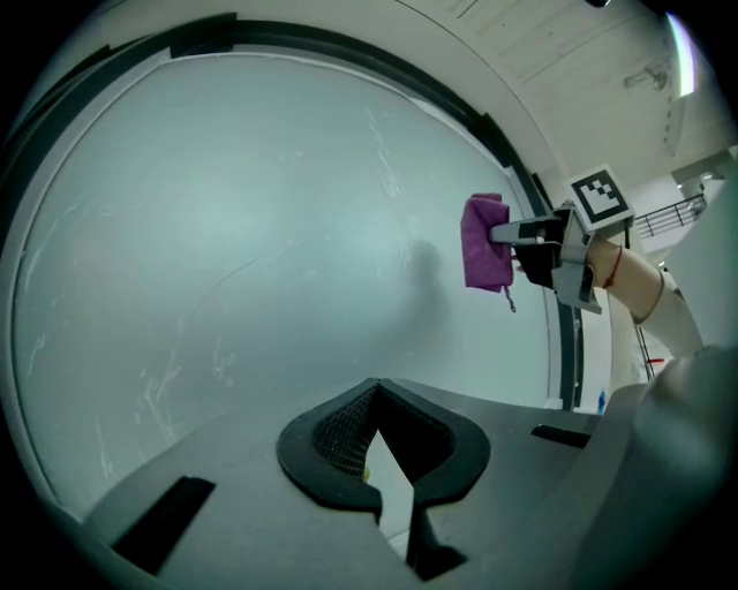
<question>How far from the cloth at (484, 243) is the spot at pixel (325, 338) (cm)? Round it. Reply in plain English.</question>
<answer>Going straight from the spot at pixel (325, 338) to the cloth at (484, 243) covers 25 centimeters.</answer>
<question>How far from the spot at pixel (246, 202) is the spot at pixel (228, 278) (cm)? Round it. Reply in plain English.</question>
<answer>Going straight from the spot at pixel (228, 278) to the spot at pixel (246, 202) covers 10 centimeters.</answer>
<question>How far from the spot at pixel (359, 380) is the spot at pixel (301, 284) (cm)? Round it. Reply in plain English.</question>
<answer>Going straight from the spot at pixel (301, 284) to the spot at pixel (359, 380) covers 13 centimeters.</answer>
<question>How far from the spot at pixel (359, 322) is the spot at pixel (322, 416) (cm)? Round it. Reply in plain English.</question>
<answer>Going straight from the spot at pixel (322, 416) to the spot at pixel (359, 322) covers 15 centimeters.</answer>
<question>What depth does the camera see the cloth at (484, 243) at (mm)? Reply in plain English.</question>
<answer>From the viewpoint of this photo, the cloth at (484, 243) is 226 millimeters away.</answer>
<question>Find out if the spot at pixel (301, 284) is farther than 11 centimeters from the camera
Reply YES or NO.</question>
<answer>YES</answer>
